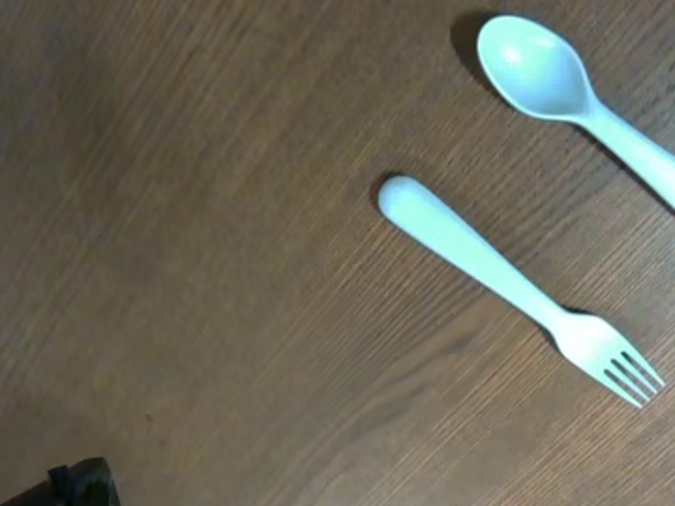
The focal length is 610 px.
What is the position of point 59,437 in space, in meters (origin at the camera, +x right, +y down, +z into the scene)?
(-0.157, 0.106, 0.364)

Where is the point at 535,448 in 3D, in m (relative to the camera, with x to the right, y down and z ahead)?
(0.103, 0.102, 0.302)

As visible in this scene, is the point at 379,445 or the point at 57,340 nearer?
the point at 379,445

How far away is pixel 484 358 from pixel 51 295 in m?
0.230

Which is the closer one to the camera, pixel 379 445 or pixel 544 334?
pixel 544 334

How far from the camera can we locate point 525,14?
0.255 meters

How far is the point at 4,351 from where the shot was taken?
0.356m

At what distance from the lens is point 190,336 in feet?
1.078

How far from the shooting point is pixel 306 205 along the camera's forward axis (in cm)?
29.7

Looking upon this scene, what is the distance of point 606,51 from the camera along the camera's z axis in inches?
9.89

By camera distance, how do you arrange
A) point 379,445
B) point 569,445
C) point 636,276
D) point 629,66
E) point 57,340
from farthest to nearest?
point 57,340 > point 379,445 > point 569,445 > point 636,276 > point 629,66

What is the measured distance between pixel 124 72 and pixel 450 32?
0.503 feet

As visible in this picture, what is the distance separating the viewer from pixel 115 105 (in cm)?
30.6

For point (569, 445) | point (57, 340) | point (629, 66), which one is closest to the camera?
point (629, 66)

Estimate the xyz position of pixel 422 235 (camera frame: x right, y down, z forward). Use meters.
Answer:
(0.040, -0.008, 0.281)

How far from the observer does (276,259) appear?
308 mm

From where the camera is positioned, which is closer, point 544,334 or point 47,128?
point 544,334

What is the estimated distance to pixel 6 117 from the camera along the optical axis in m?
0.320

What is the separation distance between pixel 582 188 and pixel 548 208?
0.018m

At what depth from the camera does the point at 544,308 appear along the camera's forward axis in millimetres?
280

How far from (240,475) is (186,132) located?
0.615ft

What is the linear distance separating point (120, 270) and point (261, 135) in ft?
0.343

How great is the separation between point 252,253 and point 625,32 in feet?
0.653
